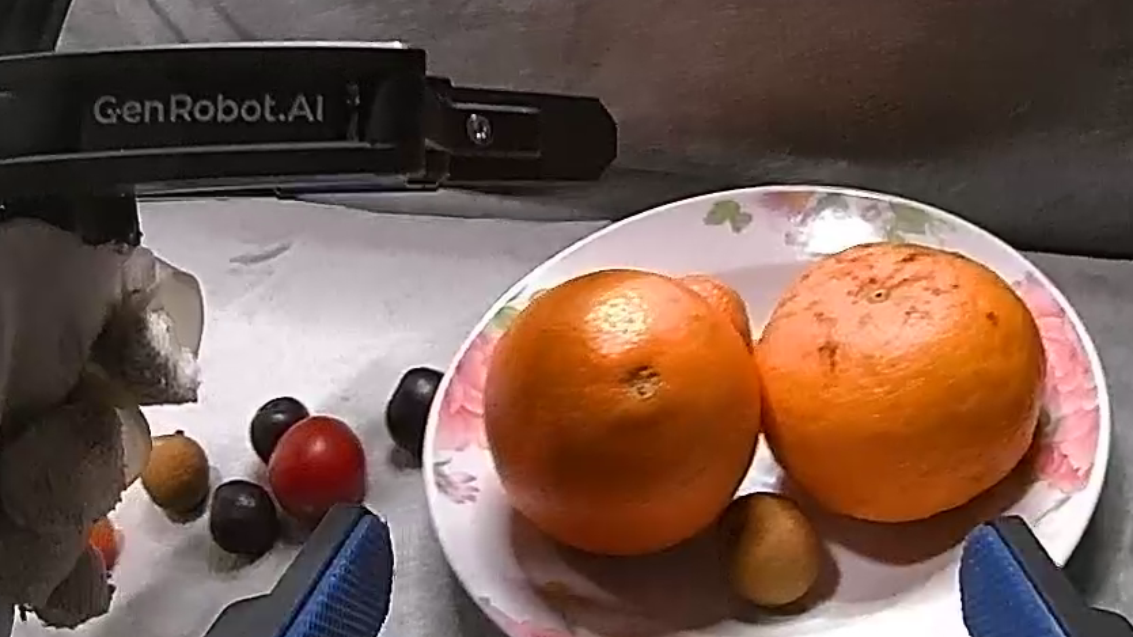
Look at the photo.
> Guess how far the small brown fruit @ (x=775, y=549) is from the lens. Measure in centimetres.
around 18.2 centimetres
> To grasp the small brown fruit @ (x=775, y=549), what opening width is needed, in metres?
around 0.023 metres
